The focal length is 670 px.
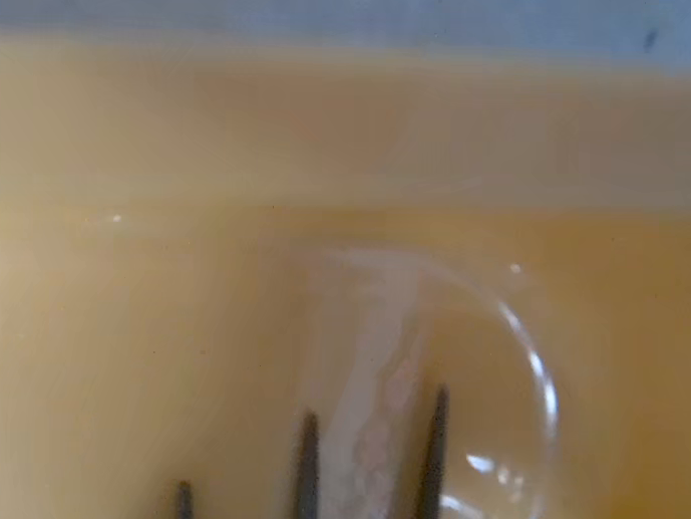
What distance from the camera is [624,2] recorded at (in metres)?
0.109

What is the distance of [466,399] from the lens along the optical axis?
110 millimetres

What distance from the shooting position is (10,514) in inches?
3.44

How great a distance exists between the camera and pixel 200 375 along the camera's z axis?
9.4 cm

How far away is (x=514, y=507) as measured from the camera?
117mm

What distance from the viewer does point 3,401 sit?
0.084m

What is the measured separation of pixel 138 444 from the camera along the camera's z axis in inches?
3.65

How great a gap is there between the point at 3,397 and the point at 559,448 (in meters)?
0.086

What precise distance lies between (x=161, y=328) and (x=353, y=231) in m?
0.029

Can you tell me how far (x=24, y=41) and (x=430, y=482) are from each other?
0.084 m

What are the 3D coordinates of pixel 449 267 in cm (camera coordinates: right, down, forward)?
(1.3, 0.2, 10.6)

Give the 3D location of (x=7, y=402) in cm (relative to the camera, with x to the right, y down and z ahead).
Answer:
(-4.6, 1.8, 8.4)

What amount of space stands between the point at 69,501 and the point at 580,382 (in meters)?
0.079

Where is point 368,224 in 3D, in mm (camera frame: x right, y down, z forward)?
(2, -4, 100)

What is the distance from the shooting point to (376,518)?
0.109m

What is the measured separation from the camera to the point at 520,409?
114 millimetres
